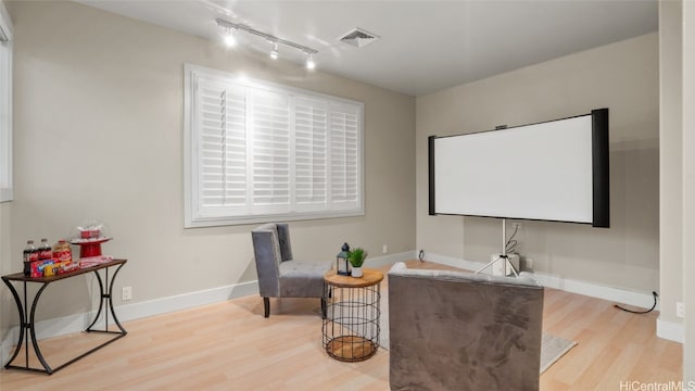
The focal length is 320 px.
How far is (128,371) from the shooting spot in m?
2.13

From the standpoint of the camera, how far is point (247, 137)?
355 centimetres

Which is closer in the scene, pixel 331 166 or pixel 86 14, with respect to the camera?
pixel 86 14

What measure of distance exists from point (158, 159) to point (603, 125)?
415cm

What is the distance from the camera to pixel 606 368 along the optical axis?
7.08 ft

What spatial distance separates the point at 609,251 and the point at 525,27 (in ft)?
8.23

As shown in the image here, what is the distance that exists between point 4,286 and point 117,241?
73 cm

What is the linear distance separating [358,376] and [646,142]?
356 cm

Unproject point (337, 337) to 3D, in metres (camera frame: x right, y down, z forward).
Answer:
(-0.08, 1.15, 2.61)

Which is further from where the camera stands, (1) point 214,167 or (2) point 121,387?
(1) point 214,167

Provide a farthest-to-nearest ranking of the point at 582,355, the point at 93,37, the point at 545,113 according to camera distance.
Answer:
the point at 545,113 > the point at 93,37 > the point at 582,355

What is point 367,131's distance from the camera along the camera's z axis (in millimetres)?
4766

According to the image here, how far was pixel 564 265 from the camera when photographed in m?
3.80

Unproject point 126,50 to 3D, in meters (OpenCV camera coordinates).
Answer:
(-1.98, -1.30, 2.89)

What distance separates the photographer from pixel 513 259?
398 centimetres

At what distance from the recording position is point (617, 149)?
3.40 meters

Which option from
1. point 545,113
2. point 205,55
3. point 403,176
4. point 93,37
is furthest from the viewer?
point 403,176

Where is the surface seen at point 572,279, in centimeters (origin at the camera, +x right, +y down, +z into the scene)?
(261, 97, 373)

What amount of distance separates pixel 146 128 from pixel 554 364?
3.82 meters

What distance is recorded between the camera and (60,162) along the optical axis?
2.61m

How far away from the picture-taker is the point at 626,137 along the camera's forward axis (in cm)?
335

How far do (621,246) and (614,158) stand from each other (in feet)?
3.06

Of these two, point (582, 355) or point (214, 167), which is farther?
point (214, 167)
